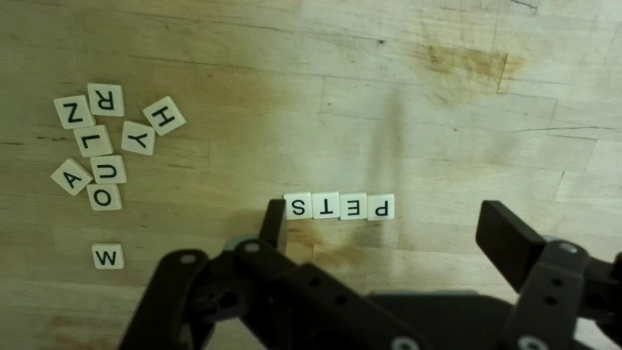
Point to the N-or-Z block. [74, 113]
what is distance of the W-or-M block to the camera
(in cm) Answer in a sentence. Relative to the camera, the W-or-M block sits at a depth of 25 centimetres.
